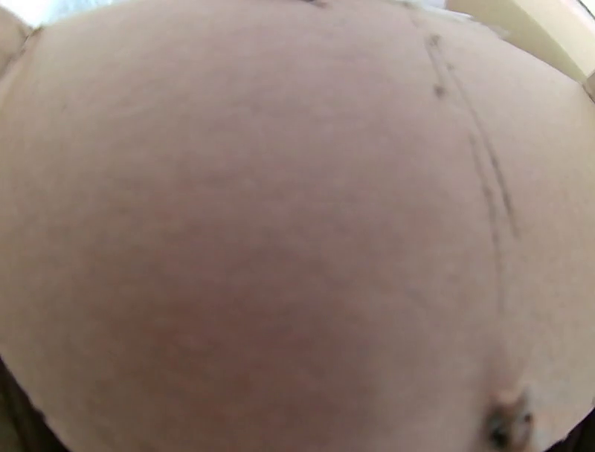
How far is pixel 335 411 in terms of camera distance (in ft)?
0.167

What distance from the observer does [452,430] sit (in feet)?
0.150

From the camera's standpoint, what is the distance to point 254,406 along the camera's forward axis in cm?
4.8

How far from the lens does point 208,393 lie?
0.156ft

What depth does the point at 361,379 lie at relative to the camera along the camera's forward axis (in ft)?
0.170

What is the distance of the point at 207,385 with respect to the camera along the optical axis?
0.048m

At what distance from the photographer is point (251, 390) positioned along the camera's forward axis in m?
0.049
